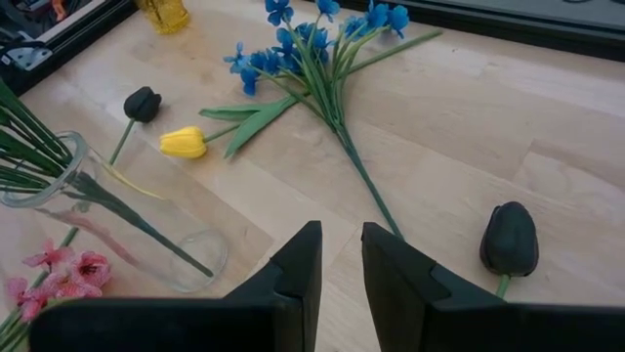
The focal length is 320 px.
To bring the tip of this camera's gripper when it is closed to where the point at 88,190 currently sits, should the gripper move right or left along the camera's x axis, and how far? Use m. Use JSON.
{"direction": "left", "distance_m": 0.136}

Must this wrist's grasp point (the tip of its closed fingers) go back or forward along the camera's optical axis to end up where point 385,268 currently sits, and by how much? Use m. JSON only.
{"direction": "back", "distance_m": 0.029}

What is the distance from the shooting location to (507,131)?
0.27 m

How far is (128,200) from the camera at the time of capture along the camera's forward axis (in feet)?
0.66

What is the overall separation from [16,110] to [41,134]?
0.048 ft

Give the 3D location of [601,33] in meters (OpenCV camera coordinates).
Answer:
(0.254, -0.128, 0.278)

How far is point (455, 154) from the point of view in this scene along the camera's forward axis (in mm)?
268

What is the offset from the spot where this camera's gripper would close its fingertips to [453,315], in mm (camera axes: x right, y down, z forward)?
(12, 4, -58)

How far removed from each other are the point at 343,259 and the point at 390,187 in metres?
0.07

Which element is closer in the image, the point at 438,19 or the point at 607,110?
the point at 607,110

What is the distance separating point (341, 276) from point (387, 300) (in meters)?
0.16

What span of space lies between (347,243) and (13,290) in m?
0.27

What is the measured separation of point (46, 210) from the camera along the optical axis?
0.16 metres

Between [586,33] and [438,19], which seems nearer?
[586,33]

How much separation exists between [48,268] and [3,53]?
46.6 cm

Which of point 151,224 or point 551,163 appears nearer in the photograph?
point 151,224

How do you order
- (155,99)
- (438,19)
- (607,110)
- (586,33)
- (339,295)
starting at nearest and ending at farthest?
(339,295)
(607,110)
(586,33)
(438,19)
(155,99)

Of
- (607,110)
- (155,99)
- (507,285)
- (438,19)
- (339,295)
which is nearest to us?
(507,285)

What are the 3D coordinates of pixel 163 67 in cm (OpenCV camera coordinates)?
(-22.3, -16.3, 46.5)

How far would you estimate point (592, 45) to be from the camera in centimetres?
28.3

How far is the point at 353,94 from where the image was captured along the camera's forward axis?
337 mm

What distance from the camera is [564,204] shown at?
22.4 cm

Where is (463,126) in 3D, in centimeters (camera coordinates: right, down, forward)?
(13.3, -4.6, 28.1)

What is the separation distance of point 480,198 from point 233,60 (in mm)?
289

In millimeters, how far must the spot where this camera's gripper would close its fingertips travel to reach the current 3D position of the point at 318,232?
18

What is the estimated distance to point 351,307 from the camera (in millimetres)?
223

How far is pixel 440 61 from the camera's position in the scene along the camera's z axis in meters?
0.33
